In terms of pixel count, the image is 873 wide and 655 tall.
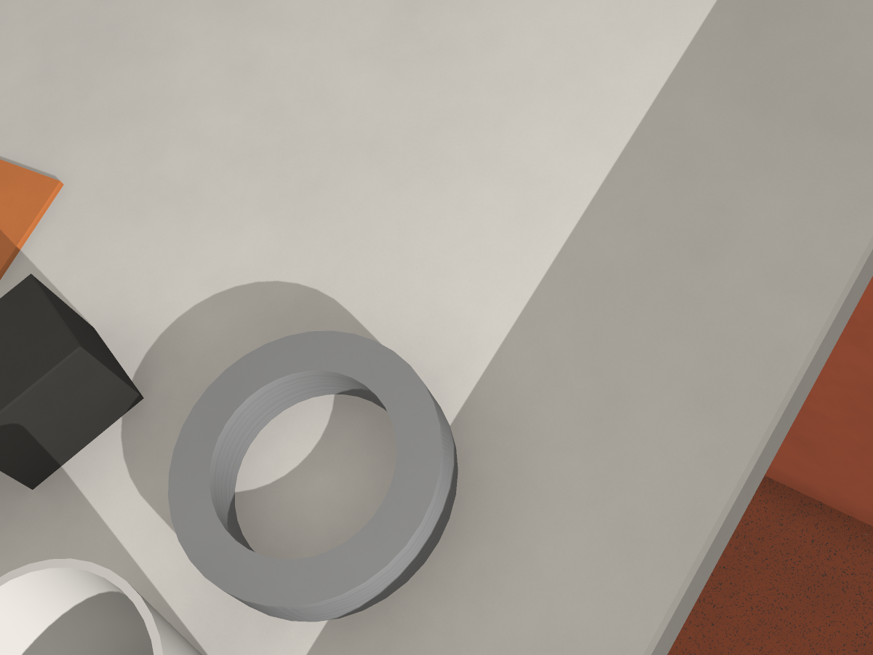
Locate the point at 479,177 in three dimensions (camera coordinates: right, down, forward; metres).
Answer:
(0.019, -0.065, 0.527)

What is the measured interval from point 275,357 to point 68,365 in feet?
0.268

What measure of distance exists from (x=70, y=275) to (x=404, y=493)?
0.217m

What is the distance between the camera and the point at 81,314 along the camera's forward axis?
553 mm

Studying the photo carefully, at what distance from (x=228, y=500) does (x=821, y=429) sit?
754 mm

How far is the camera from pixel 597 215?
1.650 feet

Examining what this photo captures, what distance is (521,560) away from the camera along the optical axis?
0.446 meters

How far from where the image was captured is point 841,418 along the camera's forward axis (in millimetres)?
1051

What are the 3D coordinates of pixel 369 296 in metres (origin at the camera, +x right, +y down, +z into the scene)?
(-0.029, -0.013, 0.515)

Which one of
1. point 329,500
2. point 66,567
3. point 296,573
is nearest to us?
point 66,567

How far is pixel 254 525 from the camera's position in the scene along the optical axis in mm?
482

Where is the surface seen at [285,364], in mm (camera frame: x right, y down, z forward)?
(-60, 15, 483)

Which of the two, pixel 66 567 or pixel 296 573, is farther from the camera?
pixel 296 573

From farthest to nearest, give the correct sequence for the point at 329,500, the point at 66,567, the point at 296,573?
1. the point at 329,500
2. the point at 296,573
3. the point at 66,567

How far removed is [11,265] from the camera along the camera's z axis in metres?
0.578

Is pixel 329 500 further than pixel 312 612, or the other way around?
pixel 329 500

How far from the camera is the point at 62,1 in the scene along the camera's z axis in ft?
2.136

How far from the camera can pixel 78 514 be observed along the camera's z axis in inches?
19.93

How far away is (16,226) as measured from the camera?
1.913 feet

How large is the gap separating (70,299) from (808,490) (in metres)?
0.923

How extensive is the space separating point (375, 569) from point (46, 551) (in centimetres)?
15.6

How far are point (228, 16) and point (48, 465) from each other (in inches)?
9.63

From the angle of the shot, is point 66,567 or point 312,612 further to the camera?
point 312,612
